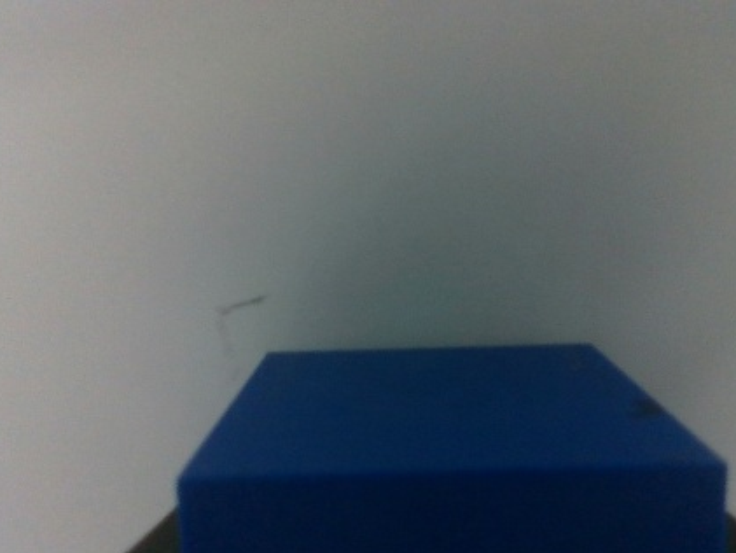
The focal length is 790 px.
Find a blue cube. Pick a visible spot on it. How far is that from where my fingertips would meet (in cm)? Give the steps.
Where the fingertips would meet: pixel (440, 509), depth ≈ 11.9 cm
Blue cube: pixel (450, 482), depth ≈ 8.3 cm
Ahead = object depth - fingertip depth = 8.3 - 11.9 = -3.6 cm
Right of the fingertips ≈ 0.0 cm
Down from the fingertips ≈ -1.1 cm
Distance = √(ahead² + right² + down²) = √((-3.6)² + 0.0² + (-1.1)²) = 3.8 cm
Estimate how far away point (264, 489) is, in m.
0.08
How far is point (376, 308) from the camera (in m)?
0.15
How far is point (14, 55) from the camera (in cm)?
13.8
